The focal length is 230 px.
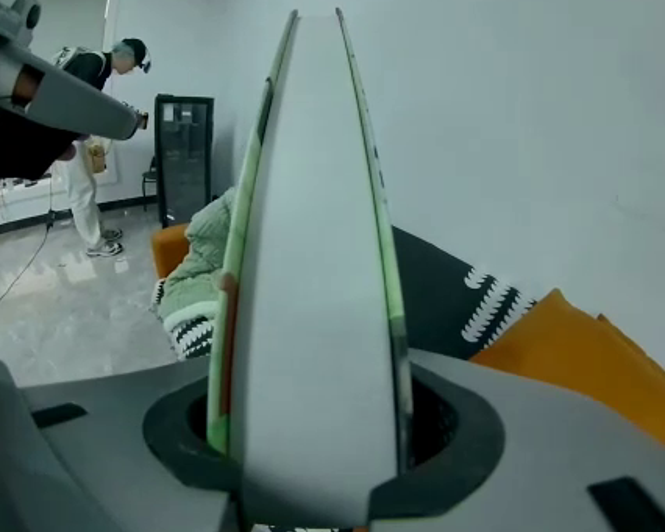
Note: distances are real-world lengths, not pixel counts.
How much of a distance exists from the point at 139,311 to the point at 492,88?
1706 mm

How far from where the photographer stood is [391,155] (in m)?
0.692

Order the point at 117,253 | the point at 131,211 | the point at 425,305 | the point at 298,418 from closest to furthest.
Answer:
the point at 298,418
the point at 425,305
the point at 117,253
the point at 131,211

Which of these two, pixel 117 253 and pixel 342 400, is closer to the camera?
pixel 342 400

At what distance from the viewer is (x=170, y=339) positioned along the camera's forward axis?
2.117 ft

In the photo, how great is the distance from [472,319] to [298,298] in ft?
2.093

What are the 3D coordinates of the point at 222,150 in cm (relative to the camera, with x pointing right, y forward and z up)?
(-100.0, 183.0, 102.1)

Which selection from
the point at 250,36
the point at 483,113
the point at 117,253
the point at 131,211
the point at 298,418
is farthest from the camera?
the point at 131,211

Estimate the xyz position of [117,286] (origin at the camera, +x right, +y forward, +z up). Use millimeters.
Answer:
(-1289, 1135, -173)

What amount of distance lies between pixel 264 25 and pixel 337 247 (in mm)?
1745

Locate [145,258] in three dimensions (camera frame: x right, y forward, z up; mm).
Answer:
(-1314, 1404, 12)

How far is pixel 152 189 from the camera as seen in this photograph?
1939mm

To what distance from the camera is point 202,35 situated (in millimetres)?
1464

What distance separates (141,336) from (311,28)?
132.4 centimetres

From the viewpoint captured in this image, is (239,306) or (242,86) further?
(242,86)

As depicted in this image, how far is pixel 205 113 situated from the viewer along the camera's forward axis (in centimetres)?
116.2

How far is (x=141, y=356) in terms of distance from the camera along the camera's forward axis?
0.857 meters

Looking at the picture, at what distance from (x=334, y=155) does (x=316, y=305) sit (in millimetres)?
52

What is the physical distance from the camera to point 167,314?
0.640m

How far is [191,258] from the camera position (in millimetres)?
759

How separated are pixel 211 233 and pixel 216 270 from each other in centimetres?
13.9

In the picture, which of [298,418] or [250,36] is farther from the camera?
[250,36]

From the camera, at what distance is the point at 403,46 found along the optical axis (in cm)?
52.1
